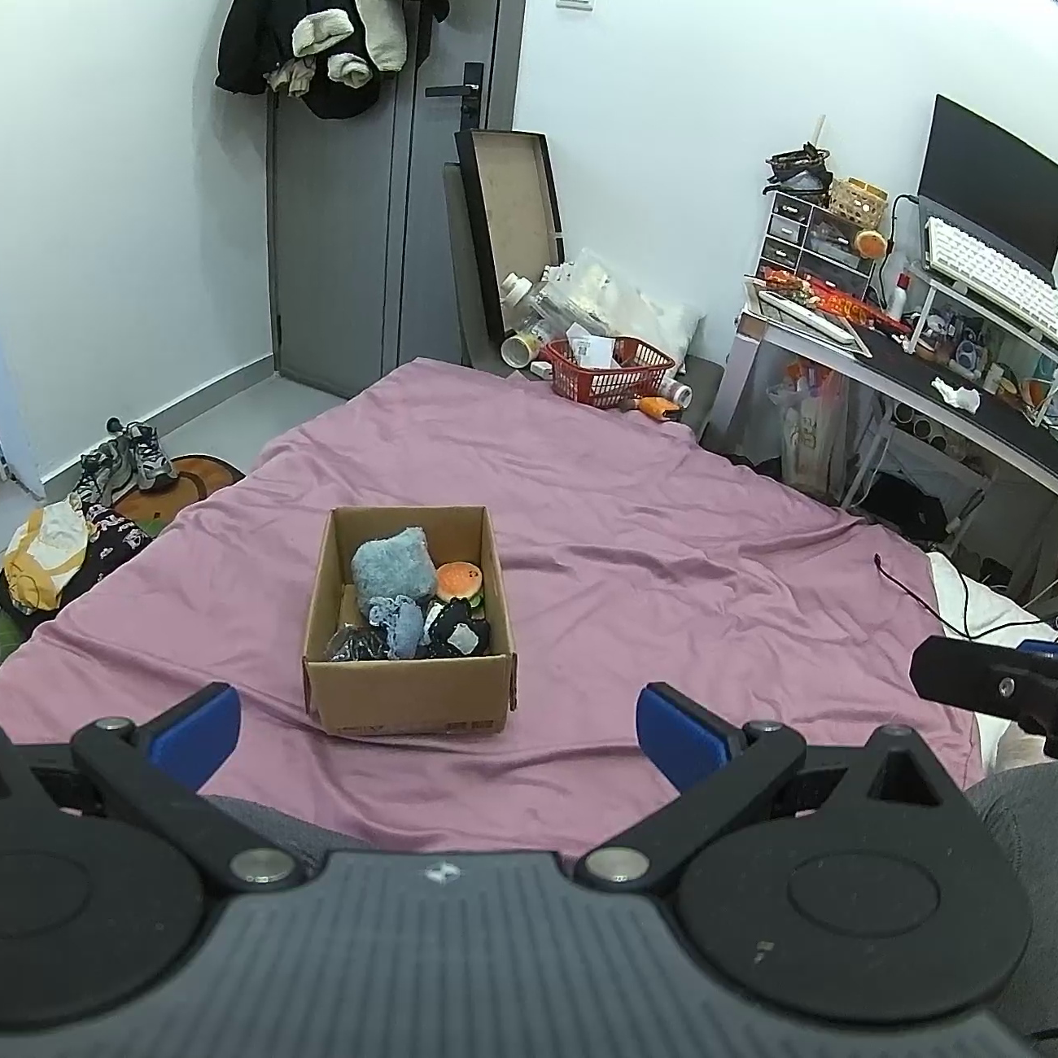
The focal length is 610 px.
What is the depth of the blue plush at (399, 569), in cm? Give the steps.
True size ≈ 7.0 cm
Opposite edges: (354, 584), (430, 559)
Size in pixels = √((430 - 354)² + (584 - 559)²) = 80 px
Depth = focal length × true size / size in pixels = 610 × 7.0 / 80 = 53.4 cm
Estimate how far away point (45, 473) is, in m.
1.325
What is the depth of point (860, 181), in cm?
78.5
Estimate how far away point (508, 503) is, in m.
0.721
